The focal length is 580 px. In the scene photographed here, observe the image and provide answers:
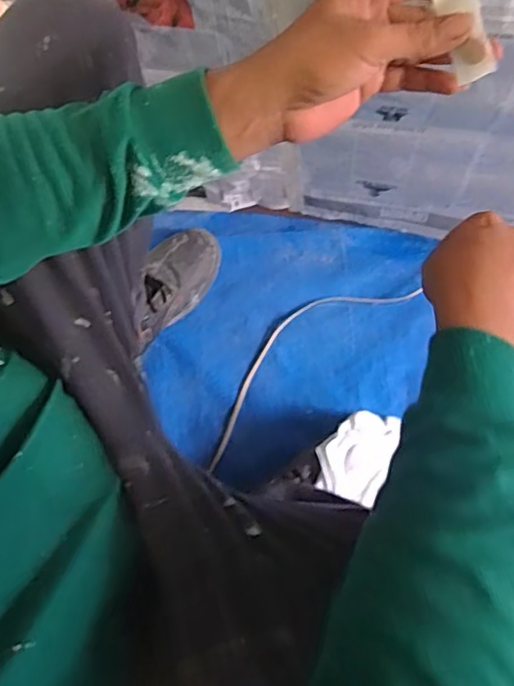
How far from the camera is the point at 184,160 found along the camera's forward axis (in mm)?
352

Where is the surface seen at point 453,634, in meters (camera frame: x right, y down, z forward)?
(0.085, 0.117, 0.277)

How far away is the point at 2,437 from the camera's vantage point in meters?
0.356

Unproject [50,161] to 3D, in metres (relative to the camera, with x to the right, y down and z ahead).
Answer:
(-0.129, -0.118, 0.348)

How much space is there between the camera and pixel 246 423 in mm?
861

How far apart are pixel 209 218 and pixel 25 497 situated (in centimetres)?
66.2

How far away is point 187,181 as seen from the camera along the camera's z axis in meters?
0.368

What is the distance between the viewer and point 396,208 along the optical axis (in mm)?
805

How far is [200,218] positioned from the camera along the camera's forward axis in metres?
0.923

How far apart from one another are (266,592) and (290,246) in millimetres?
588

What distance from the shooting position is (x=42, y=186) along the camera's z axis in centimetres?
34.9

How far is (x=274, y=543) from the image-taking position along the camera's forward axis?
1.423 ft

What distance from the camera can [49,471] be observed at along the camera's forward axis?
357mm

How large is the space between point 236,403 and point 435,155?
444mm

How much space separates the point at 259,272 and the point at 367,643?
663 millimetres

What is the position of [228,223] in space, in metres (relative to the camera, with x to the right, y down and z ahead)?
(-0.046, -0.210, 0.922)
